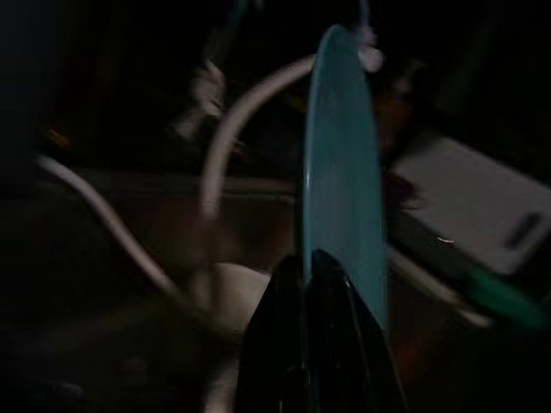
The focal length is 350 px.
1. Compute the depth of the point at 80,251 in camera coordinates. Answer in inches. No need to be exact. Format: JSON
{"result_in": 13}
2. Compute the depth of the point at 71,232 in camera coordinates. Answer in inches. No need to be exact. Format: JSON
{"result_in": 13}
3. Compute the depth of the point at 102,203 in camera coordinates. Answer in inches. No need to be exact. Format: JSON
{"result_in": 13}
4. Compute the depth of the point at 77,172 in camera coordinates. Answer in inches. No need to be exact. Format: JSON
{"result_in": 13}
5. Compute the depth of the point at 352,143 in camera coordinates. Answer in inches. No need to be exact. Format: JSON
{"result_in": 9}
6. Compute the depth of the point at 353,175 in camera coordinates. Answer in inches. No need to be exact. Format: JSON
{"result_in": 9}
